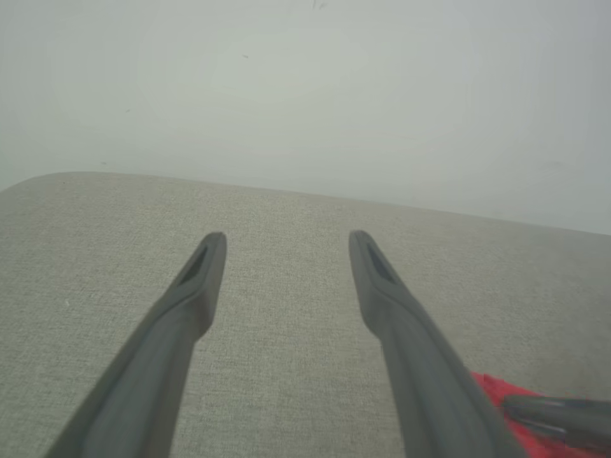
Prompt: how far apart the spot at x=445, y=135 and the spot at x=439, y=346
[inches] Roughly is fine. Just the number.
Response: 24

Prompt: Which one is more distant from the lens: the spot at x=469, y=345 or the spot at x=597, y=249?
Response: spot at x=597, y=249

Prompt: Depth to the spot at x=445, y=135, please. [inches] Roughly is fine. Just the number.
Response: 23

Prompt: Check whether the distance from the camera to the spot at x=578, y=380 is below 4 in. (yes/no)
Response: No.

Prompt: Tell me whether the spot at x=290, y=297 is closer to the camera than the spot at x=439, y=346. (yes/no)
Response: No.

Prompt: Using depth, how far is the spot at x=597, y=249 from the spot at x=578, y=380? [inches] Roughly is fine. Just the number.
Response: 12

